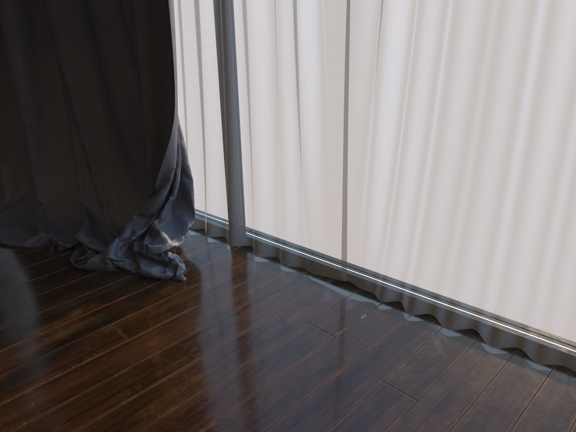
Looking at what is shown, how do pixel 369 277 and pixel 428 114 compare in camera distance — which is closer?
pixel 428 114

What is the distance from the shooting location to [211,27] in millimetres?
2144

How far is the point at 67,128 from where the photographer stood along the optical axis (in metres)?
2.74

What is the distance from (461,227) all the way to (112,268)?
1.47 m

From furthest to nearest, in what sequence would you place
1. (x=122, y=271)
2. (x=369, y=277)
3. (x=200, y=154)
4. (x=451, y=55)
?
(x=200, y=154)
(x=122, y=271)
(x=369, y=277)
(x=451, y=55)

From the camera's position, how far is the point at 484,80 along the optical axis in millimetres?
1493

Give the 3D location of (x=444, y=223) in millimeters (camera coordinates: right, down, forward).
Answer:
(538, 25, 1747)

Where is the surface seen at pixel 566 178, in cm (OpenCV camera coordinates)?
(81, -11, 143)

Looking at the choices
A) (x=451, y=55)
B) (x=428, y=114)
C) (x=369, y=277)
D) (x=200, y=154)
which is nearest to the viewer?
(x=451, y=55)

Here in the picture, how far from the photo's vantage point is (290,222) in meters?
2.21

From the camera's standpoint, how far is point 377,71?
5.44 ft

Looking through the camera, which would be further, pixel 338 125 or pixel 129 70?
pixel 129 70

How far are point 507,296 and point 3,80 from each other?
260 centimetres

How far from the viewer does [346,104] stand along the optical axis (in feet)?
6.01

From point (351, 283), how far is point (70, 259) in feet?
4.12

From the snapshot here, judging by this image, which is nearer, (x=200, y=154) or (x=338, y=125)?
(x=338, y=125)

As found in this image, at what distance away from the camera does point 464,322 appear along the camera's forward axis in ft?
5.98

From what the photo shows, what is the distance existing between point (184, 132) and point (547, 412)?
1883mm

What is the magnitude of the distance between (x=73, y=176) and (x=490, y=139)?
2079mm

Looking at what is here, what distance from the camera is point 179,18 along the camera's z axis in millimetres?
2219

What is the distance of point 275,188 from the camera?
2242mm

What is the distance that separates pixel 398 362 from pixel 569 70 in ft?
3.41

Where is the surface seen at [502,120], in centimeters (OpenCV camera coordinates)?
(65, -29, 151)
